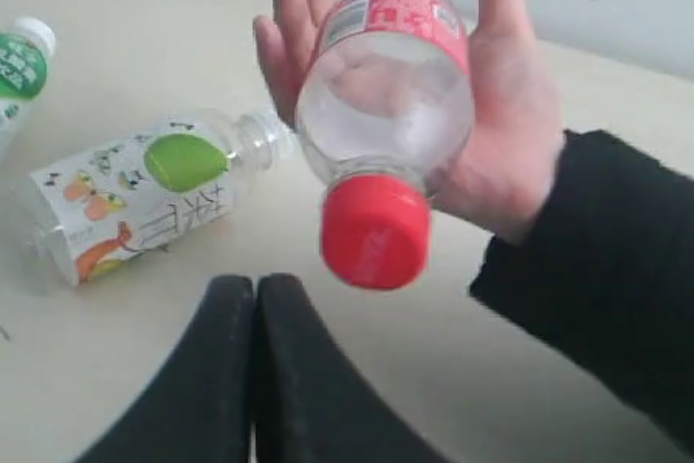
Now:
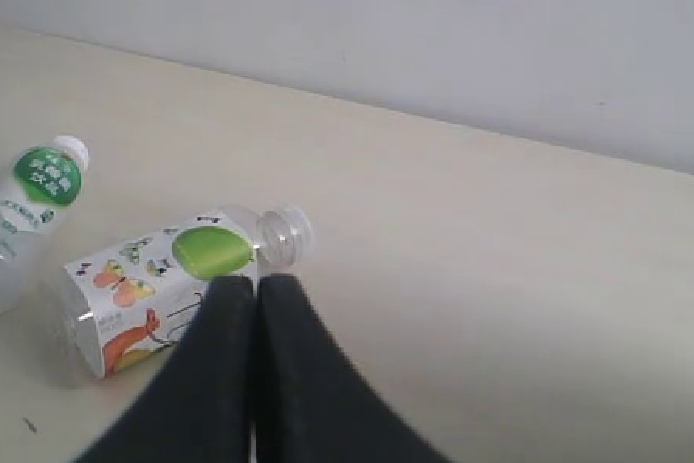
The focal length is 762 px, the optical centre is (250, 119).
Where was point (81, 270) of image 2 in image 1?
[49, 180]
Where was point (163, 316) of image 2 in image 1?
[136, 228]
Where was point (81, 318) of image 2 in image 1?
[51, 230]
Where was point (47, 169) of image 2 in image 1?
[10, 59]
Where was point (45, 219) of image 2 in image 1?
[10, 114]
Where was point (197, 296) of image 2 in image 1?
[171, 210]
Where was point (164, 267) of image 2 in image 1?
[137, 179]
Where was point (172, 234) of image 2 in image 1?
[144, 142]
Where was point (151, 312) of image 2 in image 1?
[123, 224]
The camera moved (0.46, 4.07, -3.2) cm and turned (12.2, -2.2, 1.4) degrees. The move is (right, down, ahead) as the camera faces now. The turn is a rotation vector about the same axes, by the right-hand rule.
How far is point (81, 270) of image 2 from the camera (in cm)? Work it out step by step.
In image 1: (49, 180)
Lens distortion: small
Corrected for the turn = (49, 180) rotated by (-12.2, 2.2, -1.4) degrees = (76, 352)
Shift in y = 352 - 270 = 82 px
Pixels from centre = 352 - 119 = 233 px
Depth = (focal length × move down - pixels from centre × move ahead) / shift = (762 × 4.07 - 233 × (-3.2)) / 82 = (3101.34 - (-745.6)) / 82 = 3846.94 / 82 = 46.9 cm
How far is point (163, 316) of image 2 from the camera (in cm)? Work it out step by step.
In image 1: (136, 228)
Lens distortion: small
Corrected for the turn = (136, 228) rotated by (-12.2, 2.2, -1.4) degrees = (165, 403)
Shift in y = 403 - 316 = 87 px
Pixels from centre = 403 - 119 = 284 px
Depth = (focal length × move down - pixels from centre × move ahead) / shift = (762 × 4.07 - 284 × (-3.2)) / 87 = (3101.34 - (-908.8)) / 87 = 4010.14 / 87 = 46.1 cm
